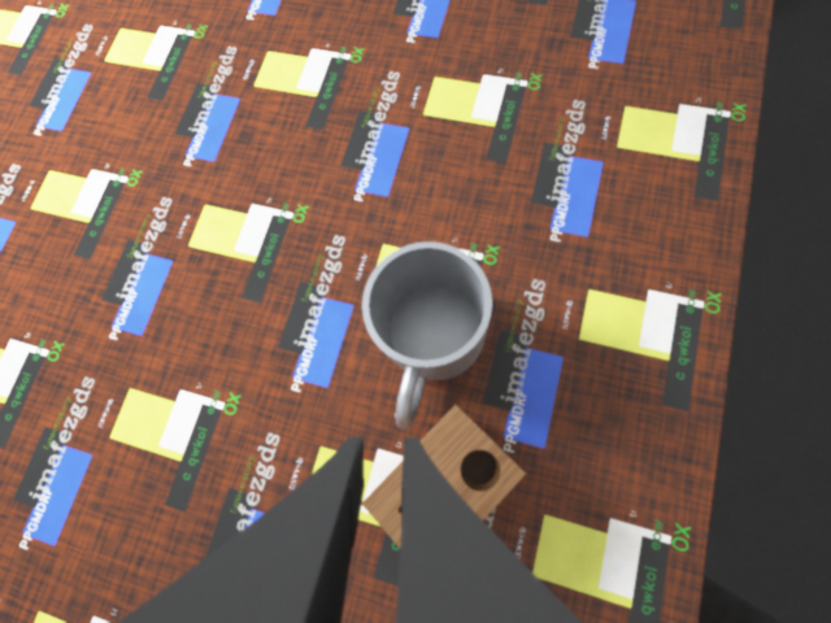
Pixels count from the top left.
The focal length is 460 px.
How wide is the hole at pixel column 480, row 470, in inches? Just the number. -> 1.0
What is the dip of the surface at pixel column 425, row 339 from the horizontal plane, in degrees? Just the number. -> 0
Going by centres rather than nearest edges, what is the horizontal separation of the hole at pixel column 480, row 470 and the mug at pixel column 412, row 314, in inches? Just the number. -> 4.3
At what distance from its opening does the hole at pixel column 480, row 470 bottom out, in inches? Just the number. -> 1.6
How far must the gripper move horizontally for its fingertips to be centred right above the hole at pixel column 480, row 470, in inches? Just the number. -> 1.4
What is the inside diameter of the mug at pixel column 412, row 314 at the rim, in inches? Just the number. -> 3.0
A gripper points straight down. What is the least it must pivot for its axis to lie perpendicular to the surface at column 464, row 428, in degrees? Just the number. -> 0
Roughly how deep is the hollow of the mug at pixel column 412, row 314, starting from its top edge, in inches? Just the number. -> 3.3
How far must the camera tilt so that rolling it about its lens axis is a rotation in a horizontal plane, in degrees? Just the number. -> 16
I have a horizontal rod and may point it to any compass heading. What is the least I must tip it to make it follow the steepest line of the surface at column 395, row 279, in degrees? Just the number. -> 90
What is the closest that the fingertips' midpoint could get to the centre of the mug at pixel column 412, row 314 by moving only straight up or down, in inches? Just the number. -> 3.5
